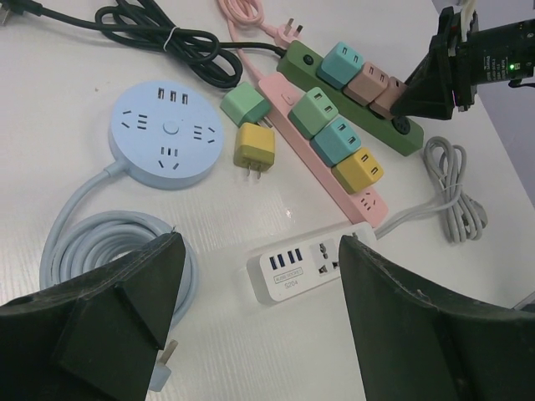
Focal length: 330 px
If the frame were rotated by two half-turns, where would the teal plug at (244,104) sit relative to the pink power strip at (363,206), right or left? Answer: left
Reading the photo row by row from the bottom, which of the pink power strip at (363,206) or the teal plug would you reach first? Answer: the pink power strip
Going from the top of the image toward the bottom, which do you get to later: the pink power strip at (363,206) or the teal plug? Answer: the pink power strip
